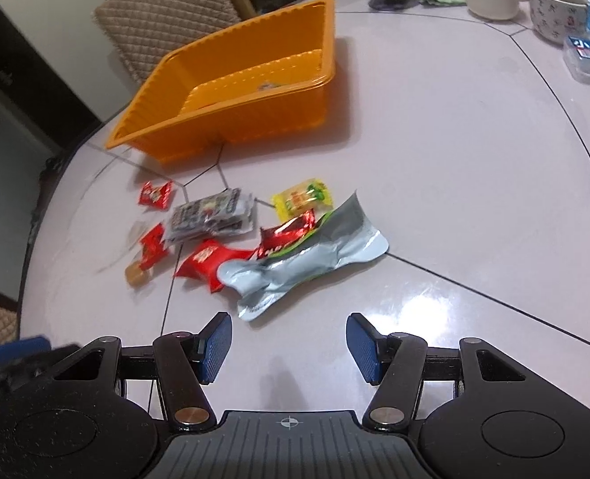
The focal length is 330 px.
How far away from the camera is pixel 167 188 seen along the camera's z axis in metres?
0.34

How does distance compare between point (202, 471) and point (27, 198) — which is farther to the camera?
point (27, 198)

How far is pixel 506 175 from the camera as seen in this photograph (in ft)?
0.73

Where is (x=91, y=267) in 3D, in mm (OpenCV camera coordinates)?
(-246, 33, 349)

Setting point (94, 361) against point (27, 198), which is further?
point (27, 198)

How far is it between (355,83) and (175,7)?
94.3 centimetres

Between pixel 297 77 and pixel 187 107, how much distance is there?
0.570ft

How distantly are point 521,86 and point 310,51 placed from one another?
27.4 centimetres

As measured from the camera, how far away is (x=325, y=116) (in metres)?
0.32

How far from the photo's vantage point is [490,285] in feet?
0.63

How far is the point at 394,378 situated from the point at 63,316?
40.4cm

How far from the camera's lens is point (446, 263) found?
21.0 centimetres

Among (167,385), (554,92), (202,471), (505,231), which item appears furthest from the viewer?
(554,92)

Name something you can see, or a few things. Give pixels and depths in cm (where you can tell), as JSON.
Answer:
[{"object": "yellow packet", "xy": [300, 198], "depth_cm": 26.5}, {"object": "orange plastic tray", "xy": [218, 128], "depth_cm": 32.6}, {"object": "crumpled silver-green pouch", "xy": [302, 259], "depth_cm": 22.0}, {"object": "dark clear-wrapped pack", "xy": [212, 217]}]

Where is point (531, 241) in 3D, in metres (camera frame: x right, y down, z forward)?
(0.167, 0.001, 0.192)

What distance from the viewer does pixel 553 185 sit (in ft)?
0.66

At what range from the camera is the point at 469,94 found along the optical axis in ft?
0.90

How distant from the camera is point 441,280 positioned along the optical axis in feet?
0.68
